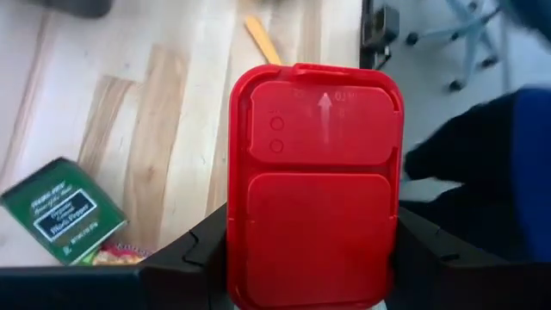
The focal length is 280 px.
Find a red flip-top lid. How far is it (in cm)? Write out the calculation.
Location: (314, 180)
Opposite edges: (228, 185), (397, 188)
Size in pixels = √((397 - 228)² + (188 - 185)²) = 169 px
True size ≈ 4.6 cm
Depth = focal length × true size / size in pixels = 280 × 4.6 / 169 = 7.6 cm
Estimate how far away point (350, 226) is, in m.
0.074
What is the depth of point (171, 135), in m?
0.307
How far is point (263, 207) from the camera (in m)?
0.071
